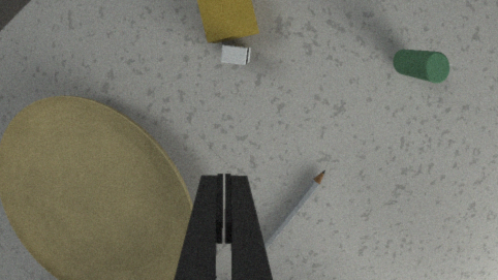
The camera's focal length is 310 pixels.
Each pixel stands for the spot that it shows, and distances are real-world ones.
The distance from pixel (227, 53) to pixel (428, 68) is 152mm.
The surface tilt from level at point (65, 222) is 0 degrees.
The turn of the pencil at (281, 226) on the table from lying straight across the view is 58 degrees.
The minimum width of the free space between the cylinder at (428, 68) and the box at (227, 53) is 134mm.
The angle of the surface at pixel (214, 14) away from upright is 90 degrees.
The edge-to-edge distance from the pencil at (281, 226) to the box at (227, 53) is 125mm.
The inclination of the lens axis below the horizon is 73 degrees.
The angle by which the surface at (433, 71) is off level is 1 degree.
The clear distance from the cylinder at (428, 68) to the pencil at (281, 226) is 118mm.
